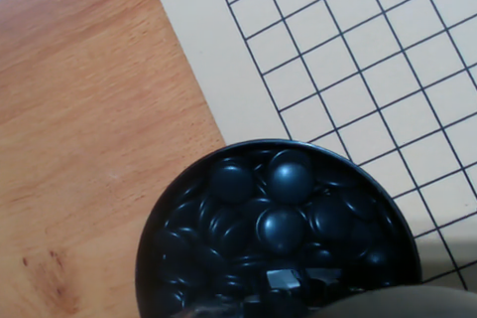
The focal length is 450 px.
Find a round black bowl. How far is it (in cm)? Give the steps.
Position in the image: (272, 208)
Opposite edges: (141, 240), (397, 210)
Apparent size = √((397 - 141)² + (240 - 210)²) = 258 px
Real size ≈ 11.9 cm
Distance = focal length · real size / apparent size = 450 · 11.9 / 258 = 20.8 cm
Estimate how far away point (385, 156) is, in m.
0.238
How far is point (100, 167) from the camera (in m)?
0.273
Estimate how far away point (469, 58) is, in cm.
23.0
